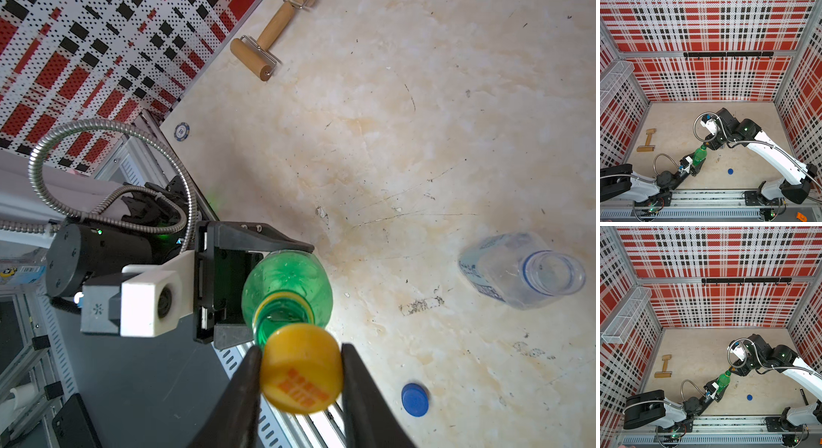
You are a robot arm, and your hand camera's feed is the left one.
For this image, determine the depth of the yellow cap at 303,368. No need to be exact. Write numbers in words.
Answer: three inches
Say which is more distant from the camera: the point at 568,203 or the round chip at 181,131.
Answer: the round chip at 181,131
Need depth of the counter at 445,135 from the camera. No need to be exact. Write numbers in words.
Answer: fourteen inches
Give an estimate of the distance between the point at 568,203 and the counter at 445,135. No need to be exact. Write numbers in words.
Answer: six inches
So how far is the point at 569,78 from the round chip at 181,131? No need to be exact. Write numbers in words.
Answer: twenty-six inches
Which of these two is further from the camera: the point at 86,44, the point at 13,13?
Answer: the point at 86,44
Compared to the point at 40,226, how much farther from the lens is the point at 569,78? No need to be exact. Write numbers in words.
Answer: three inches
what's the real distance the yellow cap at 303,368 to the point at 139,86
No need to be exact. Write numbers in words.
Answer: twenty-seven inches
